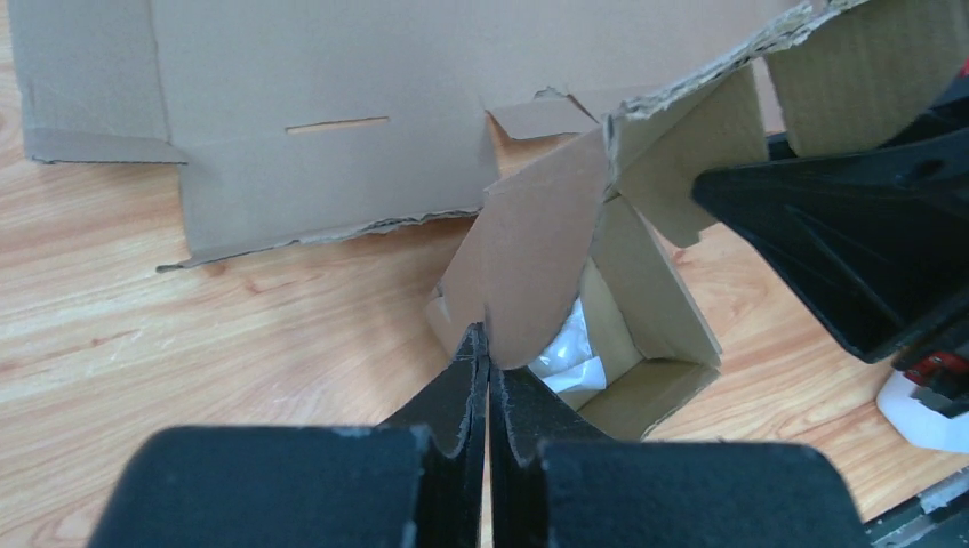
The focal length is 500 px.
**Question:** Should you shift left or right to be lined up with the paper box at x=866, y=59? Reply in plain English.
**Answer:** Right for the paper box at x=866, y=59.

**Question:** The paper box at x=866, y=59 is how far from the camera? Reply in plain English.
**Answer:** 12.9 cm from the camera.

